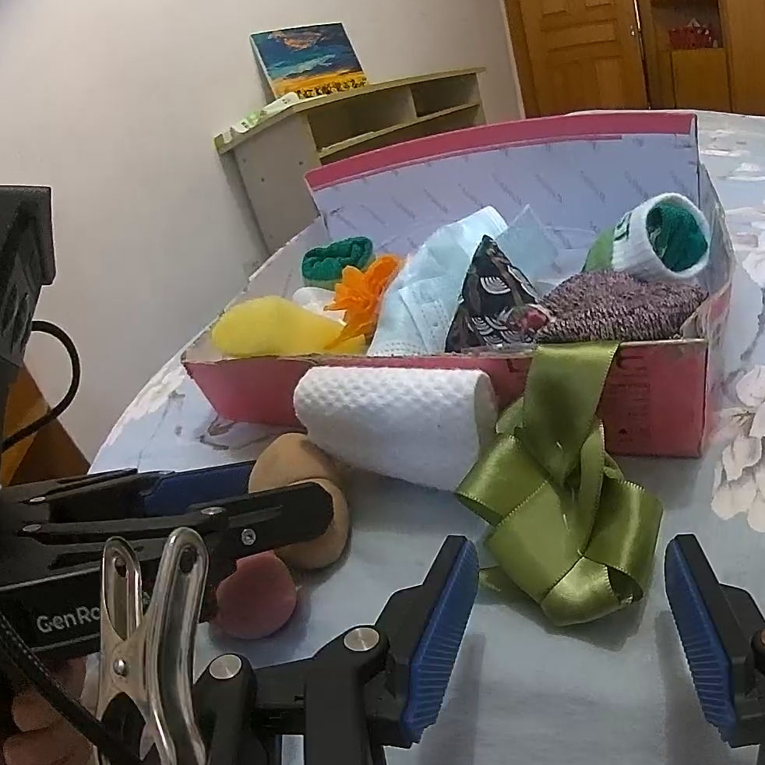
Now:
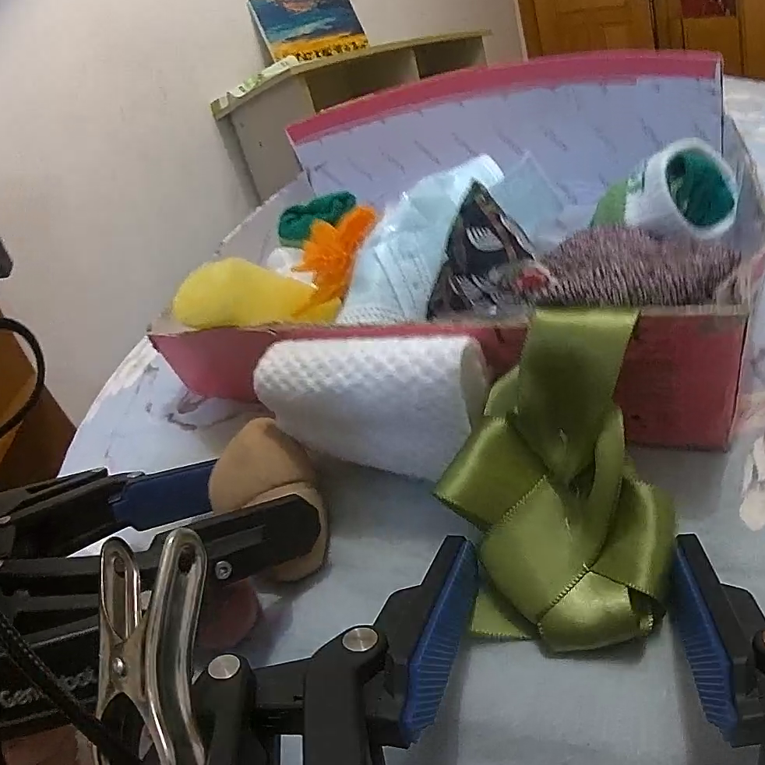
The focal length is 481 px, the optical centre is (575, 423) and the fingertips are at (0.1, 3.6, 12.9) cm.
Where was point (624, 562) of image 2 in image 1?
[607, 547]
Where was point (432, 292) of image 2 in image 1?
[450, 329]
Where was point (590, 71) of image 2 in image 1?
[580, 128]
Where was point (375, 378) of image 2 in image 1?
[404, 399]
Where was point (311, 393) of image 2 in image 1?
[346, 409]
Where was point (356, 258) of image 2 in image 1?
[382, 300]
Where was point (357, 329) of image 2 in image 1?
[388, 360]
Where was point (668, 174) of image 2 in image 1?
[648, 224]
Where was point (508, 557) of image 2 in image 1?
[514, 546]
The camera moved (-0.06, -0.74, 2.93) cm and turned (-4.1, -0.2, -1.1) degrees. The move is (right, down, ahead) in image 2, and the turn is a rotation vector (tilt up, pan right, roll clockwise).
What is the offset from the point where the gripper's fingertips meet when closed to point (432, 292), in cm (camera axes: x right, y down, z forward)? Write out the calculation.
Match in image 1: (450, 329)
Lens distortion: too large to triangulate
Depth by eye ≈ 15.1 cm
Right of the camera ≈ -4.8 cm
Down from the camera ≈ -4.4 cm
Offset = (right, down, depth) − fingertips = (-4.8, -4.4, 15.1) − (0.1, 3.6, 12.9) = (-4.9, -8.0, 2.2) cm
Would the fingertips close on that exact spot? no
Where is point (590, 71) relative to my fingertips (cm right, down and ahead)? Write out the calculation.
Match in image 1: (580, 128)
Lens distortion: too large to triangulate
Depth by eye ≈ 18.9 cm
Right of the camera ≈ 0.7 cm
Down from the camera ≈ -17.3 cm
Offset = (right, down, depth) − fingertips = (0.7, -17.3, 18.9) − (0.1, 3.6, 12.9) = (0.6, -20.9, 6.0) cm
Would the fingertips close on that exact spot? no
